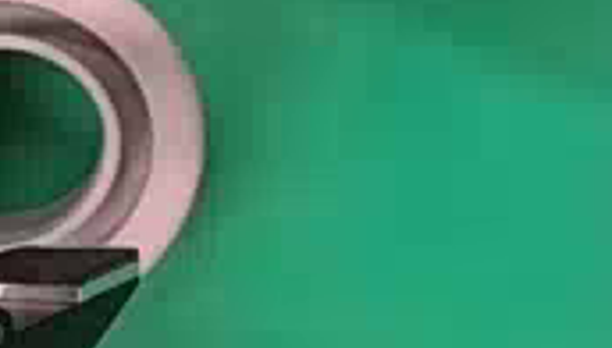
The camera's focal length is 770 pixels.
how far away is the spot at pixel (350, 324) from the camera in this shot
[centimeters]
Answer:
Approx. 30.0 centimeters.
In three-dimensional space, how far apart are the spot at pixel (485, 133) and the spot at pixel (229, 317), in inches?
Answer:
Approx. 4.6 inches.
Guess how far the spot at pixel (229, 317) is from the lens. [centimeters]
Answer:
Approx. 28.9 centimeters.
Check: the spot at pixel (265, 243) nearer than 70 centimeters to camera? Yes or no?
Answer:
Yes.
